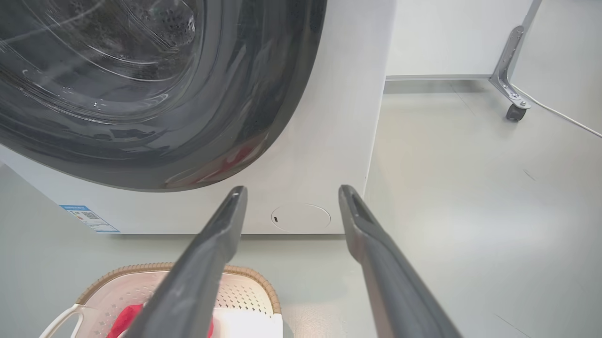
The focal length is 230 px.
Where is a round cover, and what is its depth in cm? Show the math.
Location: (301, 218)
Endpoints: (271, 218), (330, 218)
Apparent size = 330 − 271 = 59 px
Physical size ≈ 11.8 cm
Distance = focal length × physical size ÷ apparent size = 230 × 11.8 ÷ 59 = 46.0 cm
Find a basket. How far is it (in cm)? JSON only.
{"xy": [244, 295], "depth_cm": 38.3}
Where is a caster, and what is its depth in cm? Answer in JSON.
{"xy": [515, 112], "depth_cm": 73.6}
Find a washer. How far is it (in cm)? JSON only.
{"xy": [320, 141], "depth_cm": 32.8}
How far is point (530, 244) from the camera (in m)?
0.480
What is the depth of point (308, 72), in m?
0.234
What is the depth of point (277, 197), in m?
0.418
